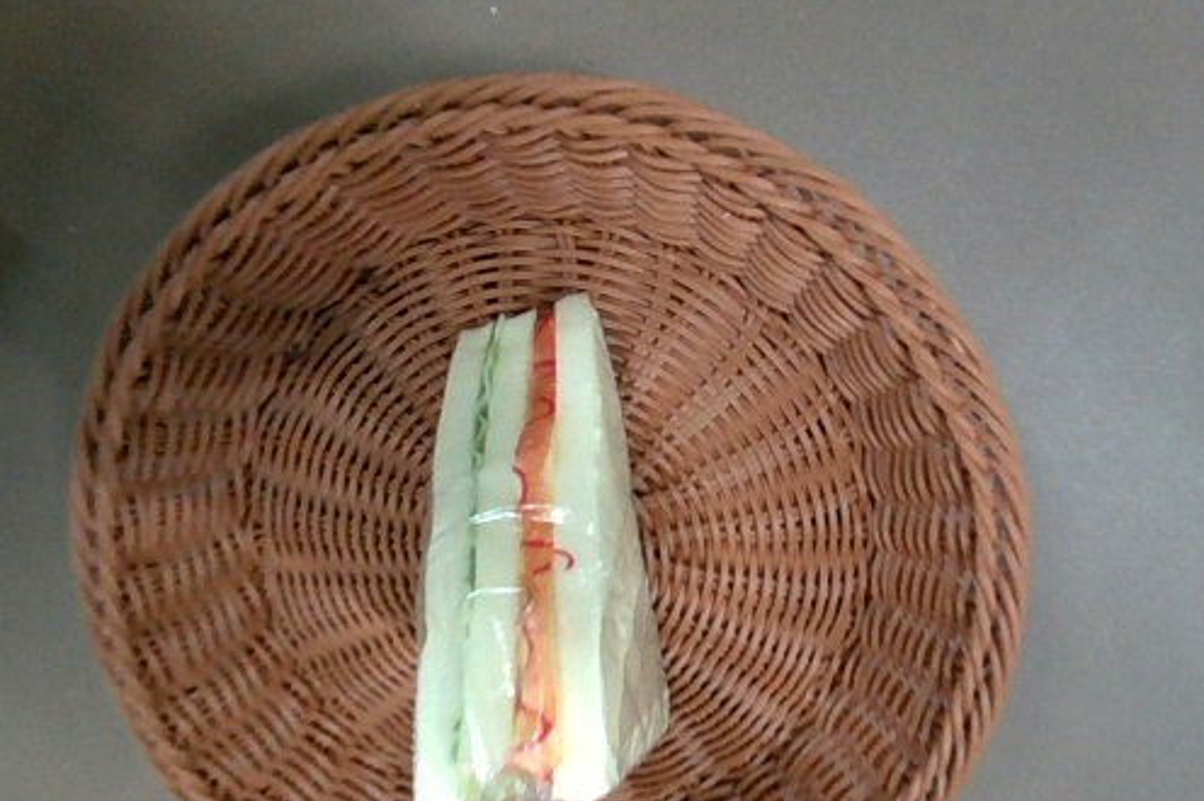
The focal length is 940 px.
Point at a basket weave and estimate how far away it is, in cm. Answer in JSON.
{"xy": [826, 459], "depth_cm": 31.1}
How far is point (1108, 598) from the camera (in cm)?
33.3
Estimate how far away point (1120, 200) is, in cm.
29.8
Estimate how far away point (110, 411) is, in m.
0.279
